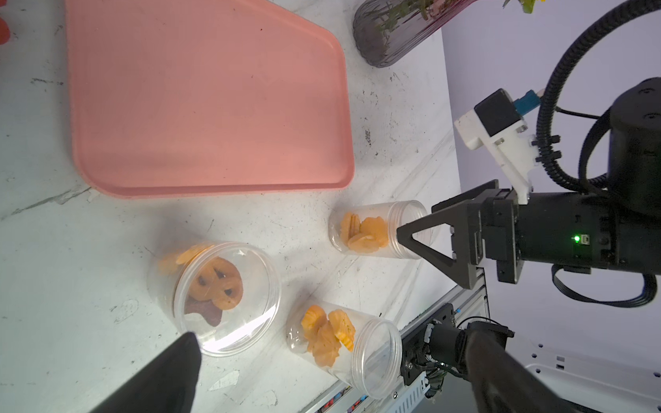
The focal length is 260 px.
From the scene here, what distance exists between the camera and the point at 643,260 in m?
0.177

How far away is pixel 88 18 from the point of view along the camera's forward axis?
22.0 centimetres

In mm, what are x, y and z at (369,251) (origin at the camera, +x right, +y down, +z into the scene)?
(50, 54, 343)

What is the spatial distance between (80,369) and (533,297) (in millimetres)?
839

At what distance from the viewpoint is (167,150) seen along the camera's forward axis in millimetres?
253

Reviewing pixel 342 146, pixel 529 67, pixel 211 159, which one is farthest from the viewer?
pixel 529 67

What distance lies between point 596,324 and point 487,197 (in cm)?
63.5

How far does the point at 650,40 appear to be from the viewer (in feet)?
1.500

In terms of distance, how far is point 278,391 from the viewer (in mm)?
321

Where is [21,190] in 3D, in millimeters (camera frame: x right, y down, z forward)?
(-221, -11, 196)

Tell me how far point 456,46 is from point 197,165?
0.727 meters

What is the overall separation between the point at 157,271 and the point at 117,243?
39mm

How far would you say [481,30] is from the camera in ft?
2.106

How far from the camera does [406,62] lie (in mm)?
548

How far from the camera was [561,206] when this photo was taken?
207mm

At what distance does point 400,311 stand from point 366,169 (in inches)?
9.74

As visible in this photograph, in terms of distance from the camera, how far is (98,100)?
0.731 ft

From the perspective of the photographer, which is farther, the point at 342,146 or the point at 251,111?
the point at 342,146

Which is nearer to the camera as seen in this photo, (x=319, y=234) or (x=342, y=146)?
(x=319, y=234)

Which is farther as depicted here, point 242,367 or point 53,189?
point 242,367

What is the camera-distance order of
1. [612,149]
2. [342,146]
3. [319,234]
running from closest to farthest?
[612,149], [319,234], [342,146]

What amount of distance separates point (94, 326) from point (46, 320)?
0.095ft

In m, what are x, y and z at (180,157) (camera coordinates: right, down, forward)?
(-0.145, -0.045, 0.261)
